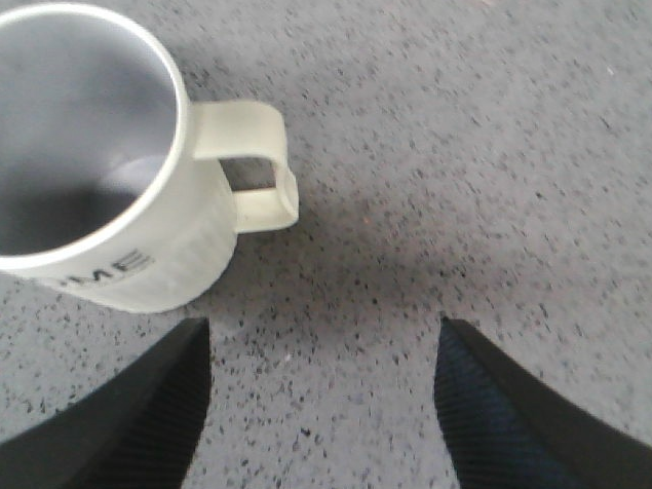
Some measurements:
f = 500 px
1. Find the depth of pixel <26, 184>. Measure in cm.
About 20.0 cm
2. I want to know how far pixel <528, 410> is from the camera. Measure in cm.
About 7.8 cm
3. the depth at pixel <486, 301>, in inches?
About 8.7 in
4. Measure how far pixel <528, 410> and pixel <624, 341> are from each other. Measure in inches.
About 6.6 in
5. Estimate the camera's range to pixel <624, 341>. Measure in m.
About 0.215 m
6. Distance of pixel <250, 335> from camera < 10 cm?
Nope
